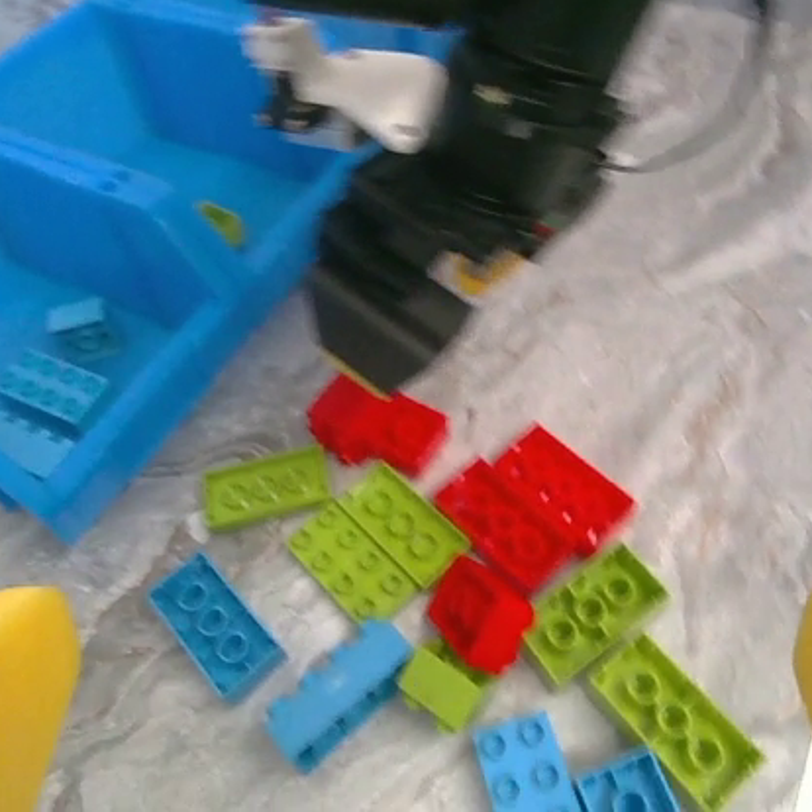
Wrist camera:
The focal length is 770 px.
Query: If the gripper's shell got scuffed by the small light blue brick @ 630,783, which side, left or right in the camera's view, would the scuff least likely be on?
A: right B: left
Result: B
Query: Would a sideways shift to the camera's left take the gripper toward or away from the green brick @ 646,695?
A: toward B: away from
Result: B
